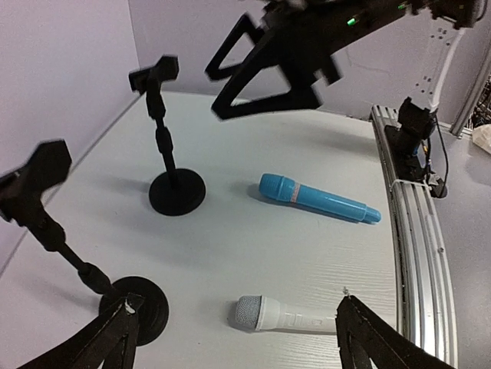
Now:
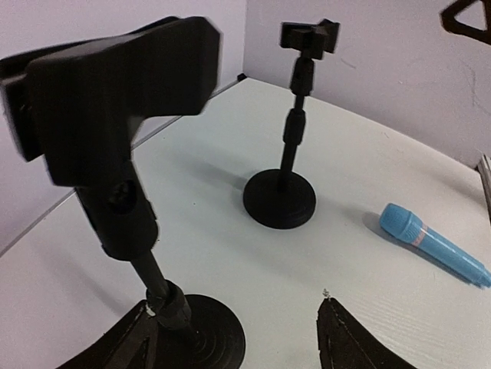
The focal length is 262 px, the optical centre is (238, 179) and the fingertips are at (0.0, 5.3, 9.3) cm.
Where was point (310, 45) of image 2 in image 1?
[146, 88]
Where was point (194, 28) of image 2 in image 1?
[51, 152]
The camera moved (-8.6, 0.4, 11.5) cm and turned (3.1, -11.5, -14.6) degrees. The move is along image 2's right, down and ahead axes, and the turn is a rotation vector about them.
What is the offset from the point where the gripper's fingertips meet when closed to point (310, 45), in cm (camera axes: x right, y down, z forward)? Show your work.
In image 1: (146, 88)
Lens distortion: too large to triangulate
Depth: about 21.9 cm
Right of the camera: about 6.8 cm
Down from the camera: about -12.6 cm
Offset = (right, down, depth) - fingertips = (6.8, -12.6, 21.9) - (0.0, 5.3, 9.3) = (6.8, -17.9, 12.6) cm
Between the fingers? no
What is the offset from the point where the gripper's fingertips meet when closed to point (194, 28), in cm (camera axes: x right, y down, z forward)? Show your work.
In image 1: (51, 152)
Lens distortion: too large to triangulate
Depth: about 7.4 cm
Right of the camera: about -1.4 cm
Down from the camera: about -4.9 cm
Offset = (right, down, depth) - fingertips = (-1.4, -4.9, 7.4) - (0.0, 5.3, 9.3) = (-1.4, -10.2, -1.9) cm
Between the fingers? no
